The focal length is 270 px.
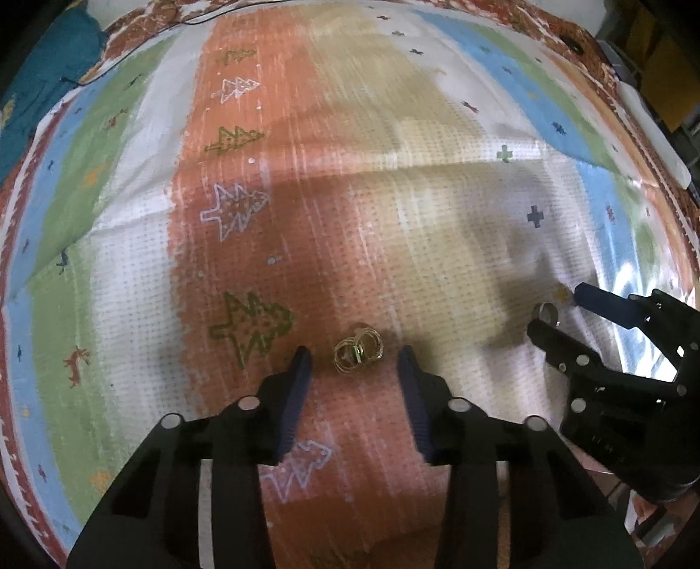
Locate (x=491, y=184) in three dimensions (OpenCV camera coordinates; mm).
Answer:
(92, -71, 155)

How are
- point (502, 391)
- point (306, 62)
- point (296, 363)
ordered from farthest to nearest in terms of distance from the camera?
1. point (306, 62)
2. point (502, 391)
3. point (296, 363)

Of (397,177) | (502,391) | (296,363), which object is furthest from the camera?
(397,177)

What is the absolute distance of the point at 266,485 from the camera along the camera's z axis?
3.80 inches

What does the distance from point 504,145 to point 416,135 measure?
76 millimetres

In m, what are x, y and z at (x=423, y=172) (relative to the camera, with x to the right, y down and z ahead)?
(0.042, -0.072, 0.152)

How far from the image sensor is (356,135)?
0.511ft

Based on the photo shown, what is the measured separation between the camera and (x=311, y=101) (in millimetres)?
163

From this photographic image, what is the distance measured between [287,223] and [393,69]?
188 millimetres

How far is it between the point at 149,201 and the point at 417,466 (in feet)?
0.717

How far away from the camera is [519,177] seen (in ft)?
0.523

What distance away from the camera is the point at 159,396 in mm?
102

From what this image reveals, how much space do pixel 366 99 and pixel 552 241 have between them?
0.173 m

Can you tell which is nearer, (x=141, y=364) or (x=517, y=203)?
(x=141, y=364)

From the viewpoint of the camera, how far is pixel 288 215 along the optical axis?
0.136 meters

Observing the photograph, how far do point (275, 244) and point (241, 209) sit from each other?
0.031 metres

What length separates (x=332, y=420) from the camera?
11.4 centimetres

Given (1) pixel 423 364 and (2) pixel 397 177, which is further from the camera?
(2) pixel 397 177

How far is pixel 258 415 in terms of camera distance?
7.2 cm

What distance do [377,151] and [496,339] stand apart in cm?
13.2

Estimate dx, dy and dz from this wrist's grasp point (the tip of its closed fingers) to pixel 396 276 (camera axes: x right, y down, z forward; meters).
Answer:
(0.021, -0.041, 0.005)

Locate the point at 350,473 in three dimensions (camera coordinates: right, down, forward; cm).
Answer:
(-0.2, 8.9, 10.8)

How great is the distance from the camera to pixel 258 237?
0.432 feet

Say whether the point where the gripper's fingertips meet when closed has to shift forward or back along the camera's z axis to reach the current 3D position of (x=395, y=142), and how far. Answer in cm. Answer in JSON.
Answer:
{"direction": "forward", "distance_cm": 2.6}

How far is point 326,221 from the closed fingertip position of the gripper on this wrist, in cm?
7.2

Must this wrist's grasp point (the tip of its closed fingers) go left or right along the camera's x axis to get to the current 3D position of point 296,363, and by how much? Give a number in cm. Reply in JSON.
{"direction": "left", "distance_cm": 2.3}
